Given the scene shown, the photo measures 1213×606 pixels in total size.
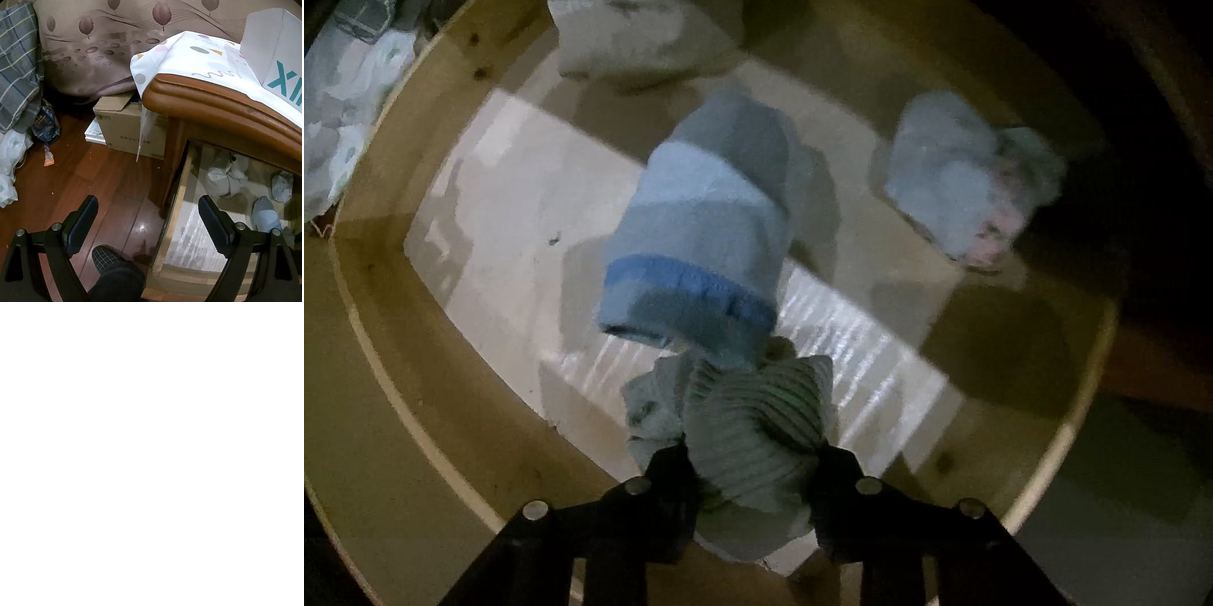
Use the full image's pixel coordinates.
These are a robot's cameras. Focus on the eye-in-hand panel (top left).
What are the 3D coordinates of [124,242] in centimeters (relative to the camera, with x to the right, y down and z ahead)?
(-9.4, 32.5, 43.1)

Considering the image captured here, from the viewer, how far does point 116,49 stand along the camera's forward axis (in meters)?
0.42

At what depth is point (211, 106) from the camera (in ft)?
0.35

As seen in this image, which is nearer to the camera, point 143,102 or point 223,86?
point 223,86

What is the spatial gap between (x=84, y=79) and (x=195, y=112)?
23.98 inches

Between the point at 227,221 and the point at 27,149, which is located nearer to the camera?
the point at 227,221

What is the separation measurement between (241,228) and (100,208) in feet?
1.75

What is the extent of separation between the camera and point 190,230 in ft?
0.77

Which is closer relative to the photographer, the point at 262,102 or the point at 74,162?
the point at 262,102

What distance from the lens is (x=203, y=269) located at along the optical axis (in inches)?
7.34

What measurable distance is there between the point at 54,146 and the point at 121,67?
55.8cm

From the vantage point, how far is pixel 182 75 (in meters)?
0.11

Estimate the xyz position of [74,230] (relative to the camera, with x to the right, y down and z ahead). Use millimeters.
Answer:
(-43, 44, 63)

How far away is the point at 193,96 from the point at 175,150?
116mm

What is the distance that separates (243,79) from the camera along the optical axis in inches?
4.74

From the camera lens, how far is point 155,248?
421 mm

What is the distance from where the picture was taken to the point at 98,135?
0.66 metres
